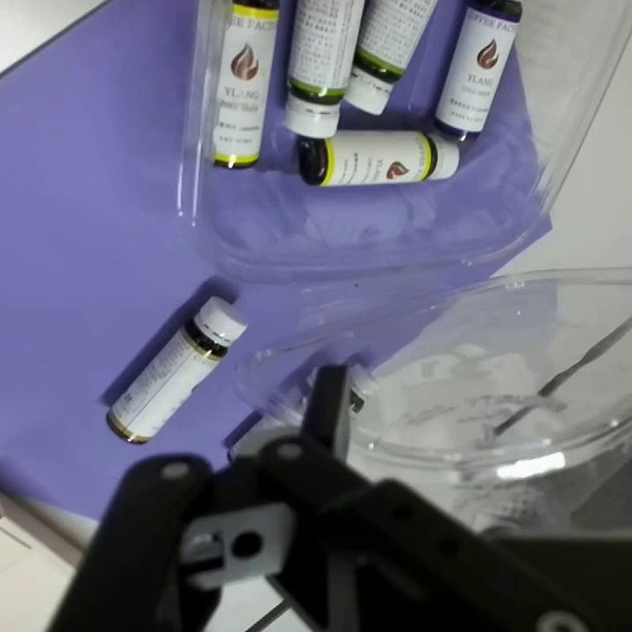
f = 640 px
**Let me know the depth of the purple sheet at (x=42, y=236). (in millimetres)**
249 millimetres.

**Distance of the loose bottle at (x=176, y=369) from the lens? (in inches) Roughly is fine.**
12 inches.

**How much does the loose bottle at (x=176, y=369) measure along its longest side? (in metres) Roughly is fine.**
0.08 metres.

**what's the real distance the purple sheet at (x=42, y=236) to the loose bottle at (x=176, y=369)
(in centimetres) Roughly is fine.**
8 centimetres.

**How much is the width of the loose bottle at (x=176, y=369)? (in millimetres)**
24 millimetres.

